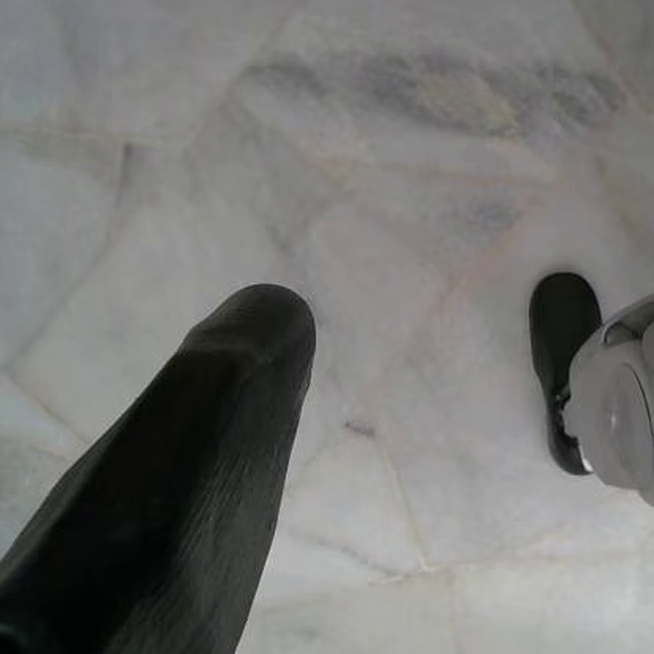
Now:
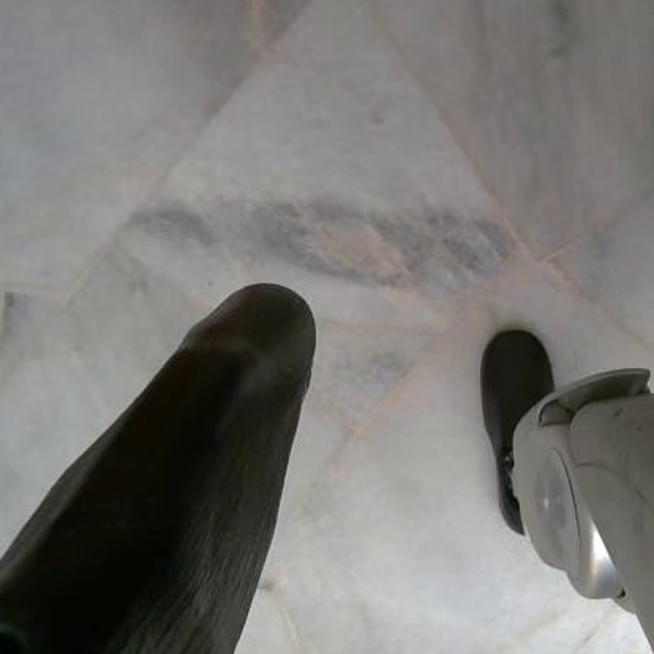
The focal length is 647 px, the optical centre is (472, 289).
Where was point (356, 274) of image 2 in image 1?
[464, 125]
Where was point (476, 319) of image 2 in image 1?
[583, 171]
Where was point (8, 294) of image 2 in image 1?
[127, 145]
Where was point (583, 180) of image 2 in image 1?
out of view
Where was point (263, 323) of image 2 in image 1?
on the gripper
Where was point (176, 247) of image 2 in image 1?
[288, 98]
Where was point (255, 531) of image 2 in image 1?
on the gripper
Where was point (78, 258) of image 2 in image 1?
[193, 109]
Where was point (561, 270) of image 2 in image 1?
out of view
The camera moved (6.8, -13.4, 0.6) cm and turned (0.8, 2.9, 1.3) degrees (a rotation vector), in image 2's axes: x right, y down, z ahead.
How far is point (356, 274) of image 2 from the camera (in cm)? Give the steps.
In image 1: (464, 125)
Lens distortion: small
Without the rotation = (464, 125) rotated by (-0.8, -2.9, -1.3) degrees = (428, 135)
Shift in y = 135 − 274 = -139 px
Pixels from centre = 135 − 289 = -154 px
Depth = (focal length × move down − pixels from centre × move ahead) ÷ shift = (647 × (-13.4) − (-154) × 0.6) ÷ (-139) = (-8669.8 − (-92.4)) ÷ (-139) = -8577.4 ÷ (-139) = 61.7 cm
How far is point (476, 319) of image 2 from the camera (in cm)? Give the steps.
In image 1: (583, 171)
Lens distortion: small
Without the rotation = (583, 171) rotated by (-0.8, -2.9, -1.3) degrees = (547, 179)
Shift in y = 179 − 319 = -140 px
Pixels from centre = 179 − 289 = -110 px
Depth = (focal length × move down − pixels from centre × move ahead) ÷ shift = (647 × (-13.4) − (-110) × 0.6) ÷ (-140) = (-8669.8 − (-66)) ÷ (-140) = -8603.8 ÷ (-140) = 61.5 cm
